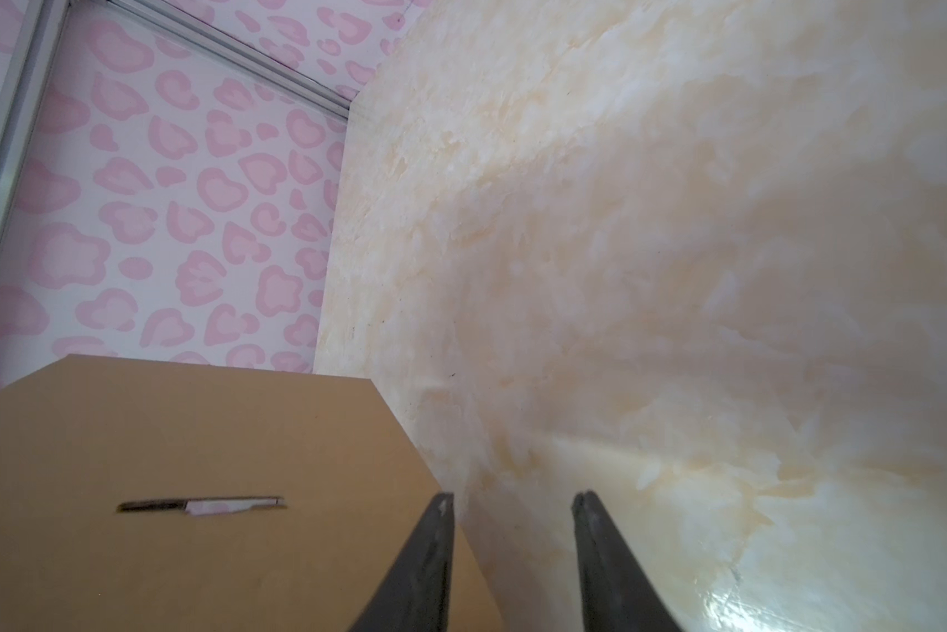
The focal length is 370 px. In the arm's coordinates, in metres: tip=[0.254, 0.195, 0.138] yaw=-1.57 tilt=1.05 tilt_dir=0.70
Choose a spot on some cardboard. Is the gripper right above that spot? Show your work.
Cardboard: at (103, 432)
Where the gripper would land: (709, 462)
Error right in the image: about -0.154 m
Error up in the image: about 0.015 m
Image right, in the arm's axes = (cos(yaw), sin(yaw)) = (cos(-1.57), sin(-1.57)) = (0.001, -1.000)
Image up, in the arm's axes = (-sin(yaw), cos(yaw)) = (1.000, 0.001)
Move = error right * image right + error up * image up = -0.154 * (0.001, -1.000) + 0.015 * (1.000, 0.001) = (0.015, 0.154) m
New position = tip + move = (0.254, 0.195) + (0.015, 0.154) = (0.269, 0.349) m
Distance to move = sqrt(0.015^2 + 0.154^2) = 0.155 m
Lined up (within 0.02 m)? 0.155 >= 0.02, so no
